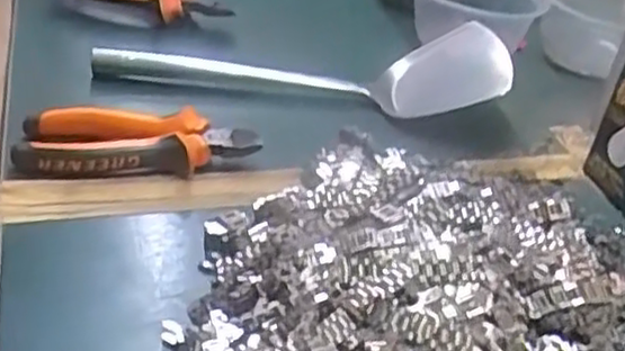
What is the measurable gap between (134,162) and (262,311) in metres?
0.151

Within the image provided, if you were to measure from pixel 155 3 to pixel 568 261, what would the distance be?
1.358 feet

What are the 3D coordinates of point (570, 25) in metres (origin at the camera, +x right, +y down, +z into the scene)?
(0.238, -0.139, 0.757)

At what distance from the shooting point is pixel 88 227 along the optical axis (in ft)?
1.528

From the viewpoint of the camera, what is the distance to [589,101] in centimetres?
65.5

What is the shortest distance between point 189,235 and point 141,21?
291 millimetres

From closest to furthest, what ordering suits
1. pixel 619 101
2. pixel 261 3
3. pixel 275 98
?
pixel 619 101 < pixel 275 98 < pixel 261 3

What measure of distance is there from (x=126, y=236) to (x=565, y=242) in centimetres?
25.2

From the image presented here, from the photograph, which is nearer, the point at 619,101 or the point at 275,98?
the point at 619,101

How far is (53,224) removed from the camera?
1.532ft

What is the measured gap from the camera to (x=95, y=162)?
19.45 inches

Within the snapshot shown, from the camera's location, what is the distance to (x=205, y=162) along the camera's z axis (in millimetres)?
516

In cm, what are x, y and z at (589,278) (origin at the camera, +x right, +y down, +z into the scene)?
(15.2, 5.6, 44.8)

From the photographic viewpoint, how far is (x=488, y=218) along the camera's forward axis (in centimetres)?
45.5

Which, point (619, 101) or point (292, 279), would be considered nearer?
point (292, 279)

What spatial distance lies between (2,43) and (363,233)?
1.271 feet

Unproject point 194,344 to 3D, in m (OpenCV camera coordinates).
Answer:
(-0.056, 0.081, 0.382)

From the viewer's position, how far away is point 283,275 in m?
0.415

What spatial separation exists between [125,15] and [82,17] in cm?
3.6

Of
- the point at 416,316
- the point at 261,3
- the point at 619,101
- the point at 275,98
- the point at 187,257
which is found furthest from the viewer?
the point at 261,3

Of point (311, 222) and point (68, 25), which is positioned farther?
point (68, 25)

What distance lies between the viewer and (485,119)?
606 mm

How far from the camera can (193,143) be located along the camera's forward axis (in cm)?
50.9
